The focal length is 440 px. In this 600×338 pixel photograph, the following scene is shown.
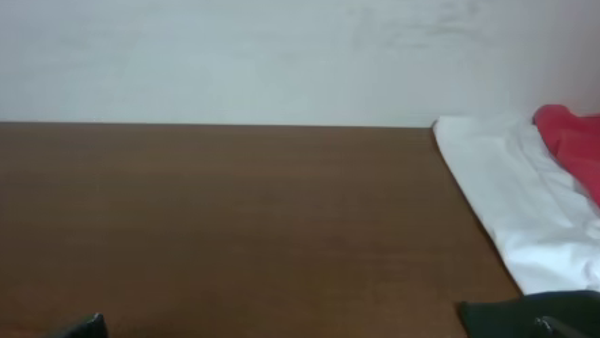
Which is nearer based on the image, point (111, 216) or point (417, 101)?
point (111, 216)

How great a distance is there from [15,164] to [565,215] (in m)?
0.631

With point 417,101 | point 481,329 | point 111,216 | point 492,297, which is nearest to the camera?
point 481,329

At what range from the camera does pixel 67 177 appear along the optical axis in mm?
527

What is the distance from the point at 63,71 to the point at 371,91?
0.438 m

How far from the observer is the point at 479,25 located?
1.822ft

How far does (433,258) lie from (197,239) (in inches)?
8.38

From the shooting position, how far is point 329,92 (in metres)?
0.615

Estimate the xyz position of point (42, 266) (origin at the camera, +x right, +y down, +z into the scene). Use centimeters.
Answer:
(-22.2, 8.5, 38.6)

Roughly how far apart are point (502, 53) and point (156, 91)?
47.8cm

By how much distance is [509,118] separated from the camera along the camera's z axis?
1.966 feet

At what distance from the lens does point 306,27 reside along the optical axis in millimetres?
579

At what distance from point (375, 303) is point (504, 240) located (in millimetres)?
138

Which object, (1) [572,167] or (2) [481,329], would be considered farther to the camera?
(1) [572,167]

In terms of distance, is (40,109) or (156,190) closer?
(156,190)

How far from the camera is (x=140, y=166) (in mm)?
545

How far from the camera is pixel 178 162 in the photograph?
1.801 ft

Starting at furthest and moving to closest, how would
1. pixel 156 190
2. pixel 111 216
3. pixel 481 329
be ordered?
pixel 156 190
pixel 111 216
pixel 481 329

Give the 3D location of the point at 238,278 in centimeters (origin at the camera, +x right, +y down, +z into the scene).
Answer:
(-5.0, 9.0, 36.1)

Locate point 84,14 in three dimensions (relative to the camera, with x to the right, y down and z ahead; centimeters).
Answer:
(-28.6, -20.6, 59.9)

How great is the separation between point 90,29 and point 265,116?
26.2 cm

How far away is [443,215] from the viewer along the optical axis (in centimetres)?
42.9

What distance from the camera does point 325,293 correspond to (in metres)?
0.342
